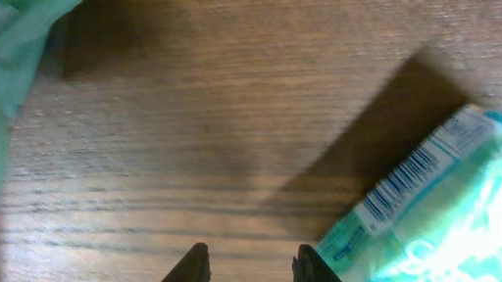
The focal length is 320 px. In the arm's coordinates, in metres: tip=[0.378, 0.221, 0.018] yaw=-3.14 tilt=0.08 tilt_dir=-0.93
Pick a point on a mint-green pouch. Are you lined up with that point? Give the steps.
Mint-green pouch: pixel (4, 4)
Going straight down, the gripper lands at: (254, 211)
Error right in the picture ≈ -0.057 m
Error up in the picture ≈ 0.070 m
Picture right, in the arm's axes = (cos(yaw), sin(yaw)) = (cos(-3.14), sin(-3.14)) = (-1.000, -0.002)
Picture up, in the arm's axes = (-sin(yaw), cos(yaw)) = (0.002, -1.000)
Move = error right * picture right + error up * picture up = -0.057 * (-1.000, -0.002) + 0.070 * (0.002, -1.000) = (0.057, -0.070) m
New position = tip + move = (0.378, 0.221) + (0.057, -0.070) = (0.435, 0.151) m
Distance to move = sqrt(0.057^2 + (-0.070)^2) = 0.090 m
Lined up (within 0.02 m)? 0.090 >= 0.02, so no
